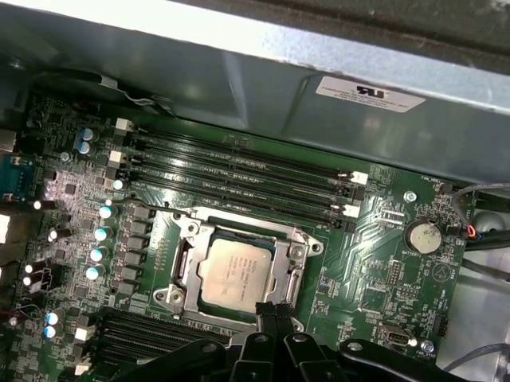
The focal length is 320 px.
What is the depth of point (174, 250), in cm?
21.0
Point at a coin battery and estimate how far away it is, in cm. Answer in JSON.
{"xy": [420, 237], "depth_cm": 20.0}
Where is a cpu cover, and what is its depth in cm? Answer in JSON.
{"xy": [186, 266], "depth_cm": 20.3}
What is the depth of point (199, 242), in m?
0.202
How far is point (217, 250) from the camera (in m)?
0.202
